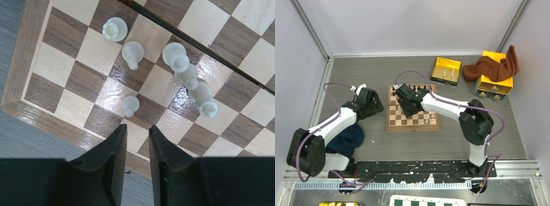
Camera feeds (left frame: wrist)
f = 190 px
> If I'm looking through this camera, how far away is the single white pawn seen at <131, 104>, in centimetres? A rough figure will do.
17
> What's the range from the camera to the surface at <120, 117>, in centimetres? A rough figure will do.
18
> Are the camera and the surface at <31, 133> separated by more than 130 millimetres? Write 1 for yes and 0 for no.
1
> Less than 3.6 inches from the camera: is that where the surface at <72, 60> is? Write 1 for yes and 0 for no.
0
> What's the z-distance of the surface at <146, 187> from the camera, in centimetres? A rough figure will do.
25
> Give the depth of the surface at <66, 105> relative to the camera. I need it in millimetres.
178
